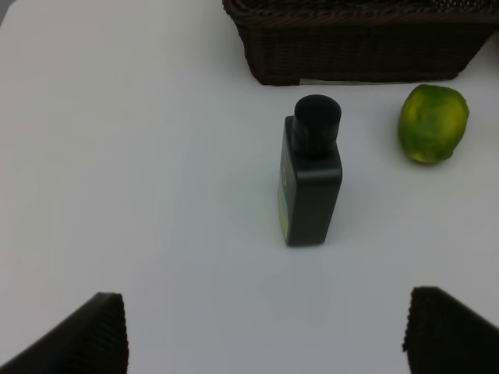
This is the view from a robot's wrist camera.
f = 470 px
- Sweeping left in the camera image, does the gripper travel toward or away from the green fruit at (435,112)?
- away from
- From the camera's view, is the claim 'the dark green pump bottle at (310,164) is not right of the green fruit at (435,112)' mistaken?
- no
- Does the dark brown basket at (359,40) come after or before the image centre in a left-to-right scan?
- after
